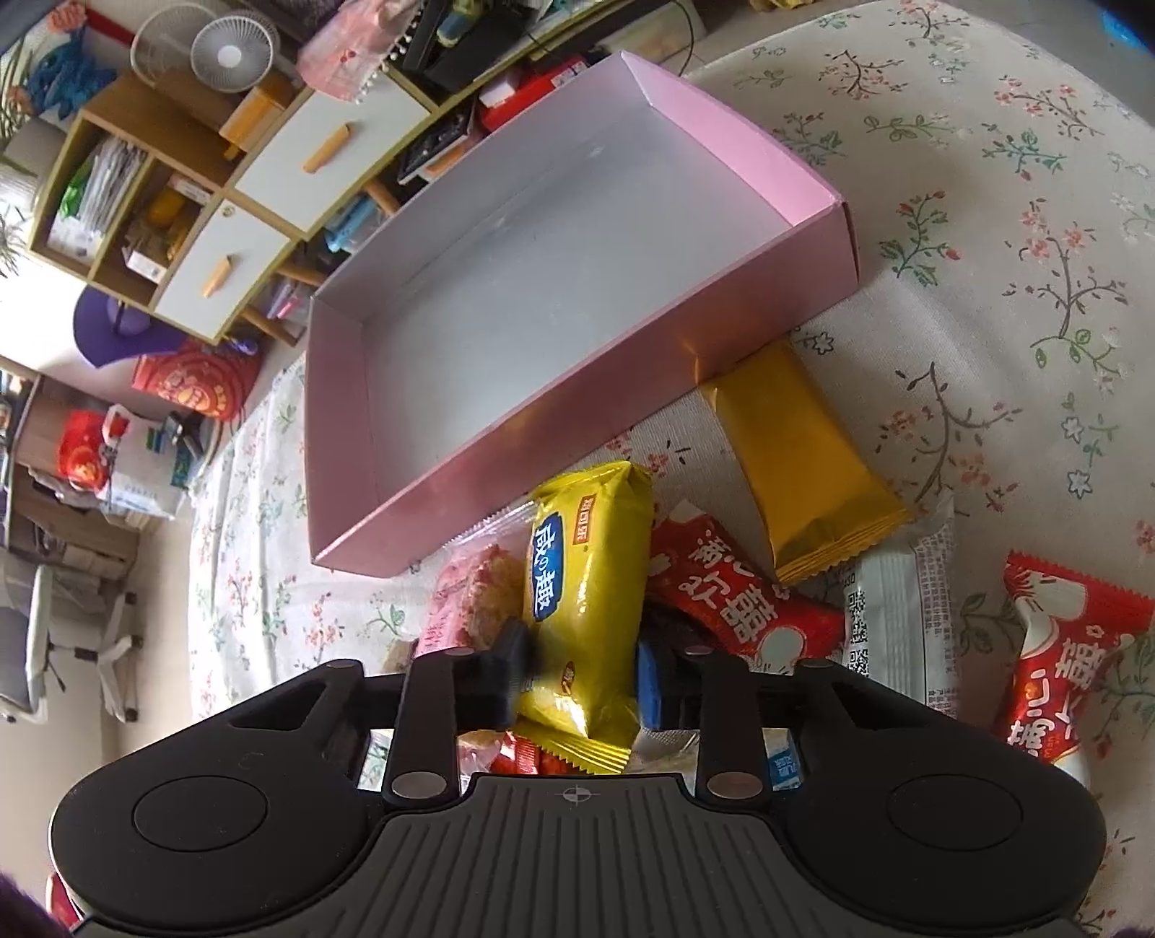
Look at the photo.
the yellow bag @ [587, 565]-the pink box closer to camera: the yellow bag
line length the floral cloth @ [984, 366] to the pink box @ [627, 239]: 16.5 centimeters
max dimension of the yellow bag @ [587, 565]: 6.5 centimeters
